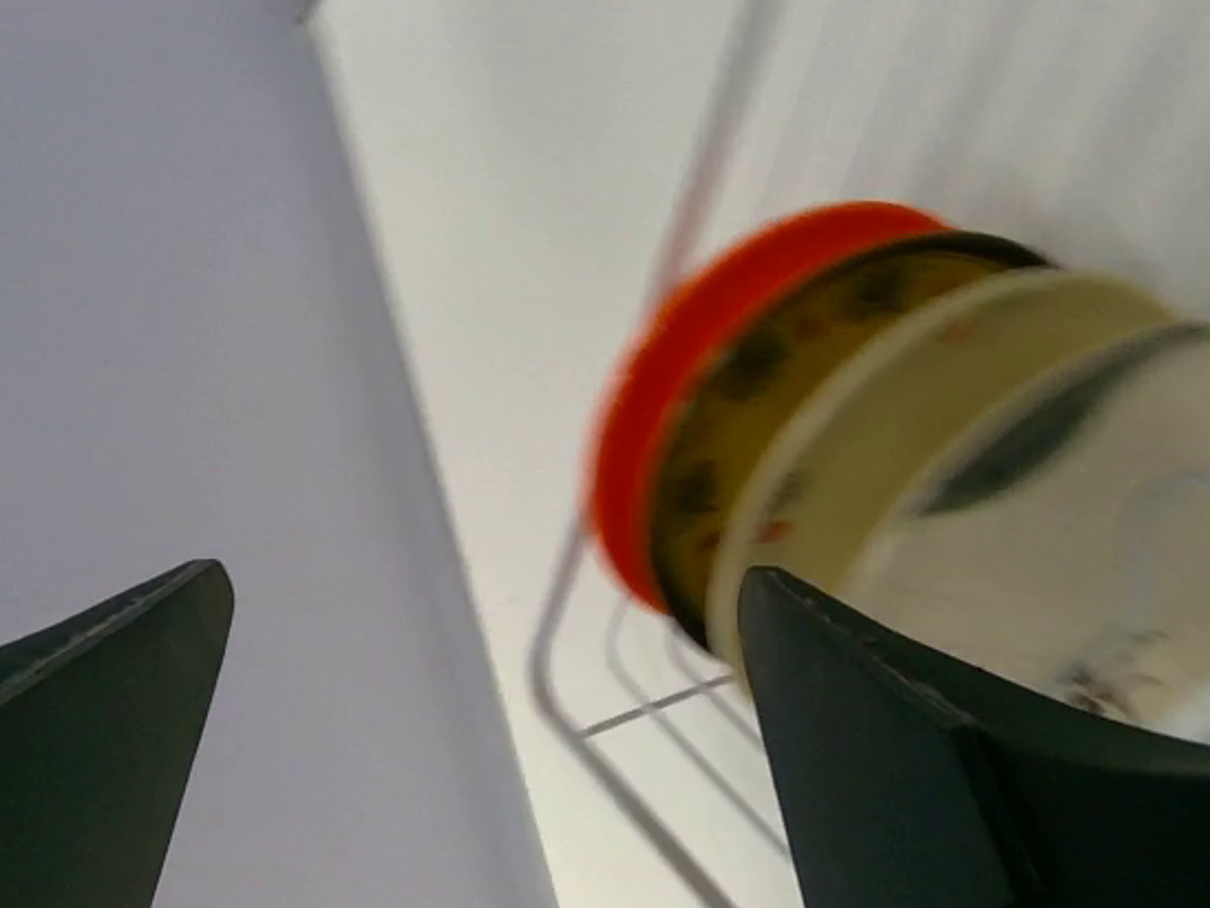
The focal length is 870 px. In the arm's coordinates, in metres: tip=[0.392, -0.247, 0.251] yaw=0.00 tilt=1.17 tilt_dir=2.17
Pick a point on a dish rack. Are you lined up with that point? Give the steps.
Dish rack: pixel (1034, 91)
Going straight down, the gripper lands at: (830, 551)
Error right in the picture ≈ -0.006 m (as if seen from straight overhead; perspective puts the point's pixel right of the landing spot)
Error up in the picture ≈ 0.148 m
Picture right, in the arm's axes = (cos(yaw), sin(yaw)) = (cos(0.00), sin(0.00)) = (1.000, 0.000)
Picture up, in the arm's axes = (-sin(yaw), cos(yaw)) = (0.000, 1.000)
Move = error right × picture right + error up × picture up = -0.006 × (1.000, 0.000) + 0.148 × (0.000, 1.000) = (-0.006, 0.148) m
New position = tip + move = (0.392, -0.247) + (-0.006, 0.148) = (0.386, -0.099) m
Length of the move = √((-0.006)² + 0.148²) = 0.148 m
Lined up (within 0.02 m)? 0.148 ≥ 0.02, so no
